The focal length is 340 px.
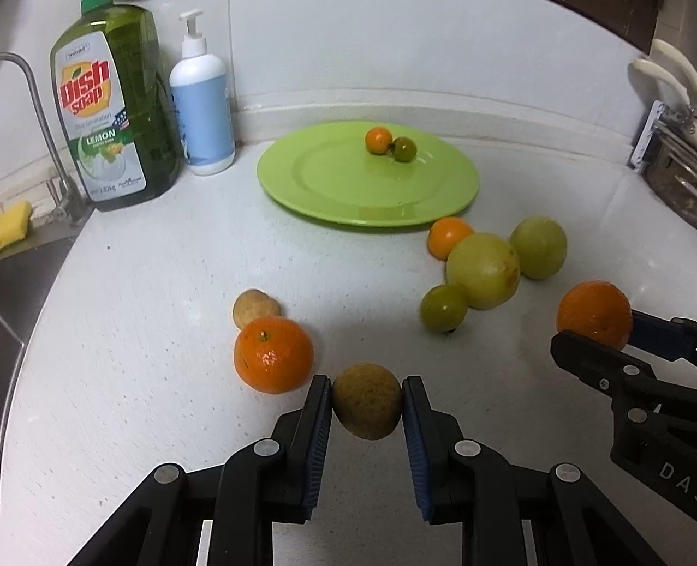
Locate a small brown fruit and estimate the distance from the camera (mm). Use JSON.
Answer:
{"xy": [365, 402], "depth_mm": 106}

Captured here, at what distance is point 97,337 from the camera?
194 millimetres

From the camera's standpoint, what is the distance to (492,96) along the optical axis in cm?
40.3

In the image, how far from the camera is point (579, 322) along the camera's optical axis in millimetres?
126

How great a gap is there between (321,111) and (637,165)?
2.039 ft

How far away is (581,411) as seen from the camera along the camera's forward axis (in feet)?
0.536

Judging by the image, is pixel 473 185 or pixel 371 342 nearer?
pixel 371 342

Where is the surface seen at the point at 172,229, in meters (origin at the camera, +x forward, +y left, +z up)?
(0.276, 0.162, 0.051)

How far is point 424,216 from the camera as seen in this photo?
0.853 ft

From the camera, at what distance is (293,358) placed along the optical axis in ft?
0.523

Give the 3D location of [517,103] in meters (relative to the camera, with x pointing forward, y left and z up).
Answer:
(0.412, -0.251, 0.278)

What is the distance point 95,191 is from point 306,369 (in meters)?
0.313

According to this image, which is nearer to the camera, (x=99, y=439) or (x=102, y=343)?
(x=99, y=439)

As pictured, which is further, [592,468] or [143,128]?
[143,128]

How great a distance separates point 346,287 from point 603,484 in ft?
0.710

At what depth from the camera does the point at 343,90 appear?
38.2 cm

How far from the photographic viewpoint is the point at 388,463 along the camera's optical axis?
0.150 meters

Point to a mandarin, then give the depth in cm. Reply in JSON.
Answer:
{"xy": [274, 354], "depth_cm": 15.6}

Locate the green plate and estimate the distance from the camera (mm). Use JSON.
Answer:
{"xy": [314, 187], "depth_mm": 307}

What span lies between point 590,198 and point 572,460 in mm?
358
